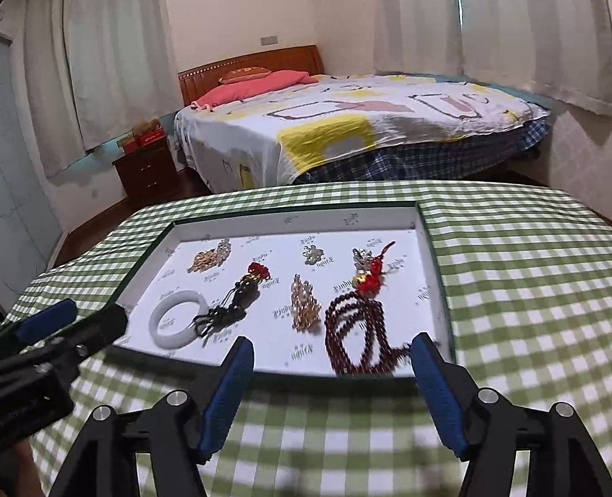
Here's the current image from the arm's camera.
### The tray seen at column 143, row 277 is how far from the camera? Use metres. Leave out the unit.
0.312

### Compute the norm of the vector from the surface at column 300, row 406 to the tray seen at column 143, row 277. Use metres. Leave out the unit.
0.253

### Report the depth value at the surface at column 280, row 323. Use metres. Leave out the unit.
0.239

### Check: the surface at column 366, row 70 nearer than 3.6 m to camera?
yes

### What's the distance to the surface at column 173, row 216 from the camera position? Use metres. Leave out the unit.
0.526

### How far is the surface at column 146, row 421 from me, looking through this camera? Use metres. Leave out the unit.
0.061

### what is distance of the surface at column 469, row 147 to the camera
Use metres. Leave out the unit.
0.764

